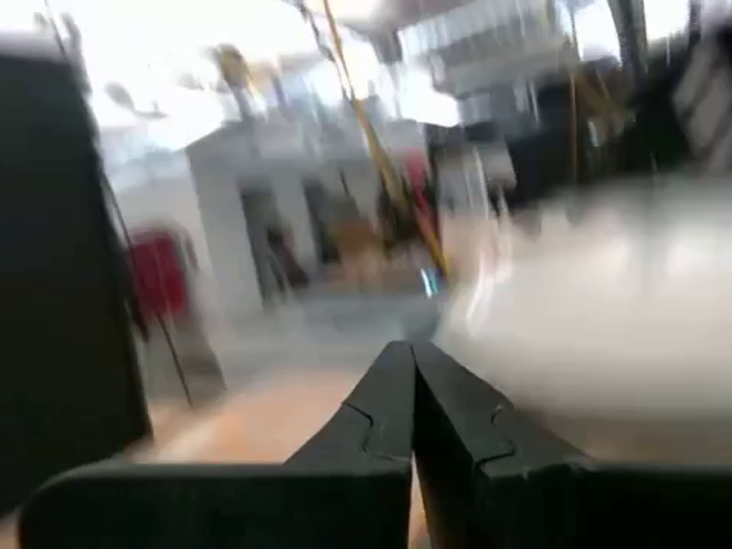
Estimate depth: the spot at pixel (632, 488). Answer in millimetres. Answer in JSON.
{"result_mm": 35}
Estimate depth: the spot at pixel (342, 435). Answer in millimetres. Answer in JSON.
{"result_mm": 65}
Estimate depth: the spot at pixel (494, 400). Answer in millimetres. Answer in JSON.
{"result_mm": 75}
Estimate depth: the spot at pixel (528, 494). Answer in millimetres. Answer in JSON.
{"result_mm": 48}
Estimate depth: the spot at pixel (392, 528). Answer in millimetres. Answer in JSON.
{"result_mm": 37}
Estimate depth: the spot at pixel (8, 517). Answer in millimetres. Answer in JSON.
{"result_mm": 882}
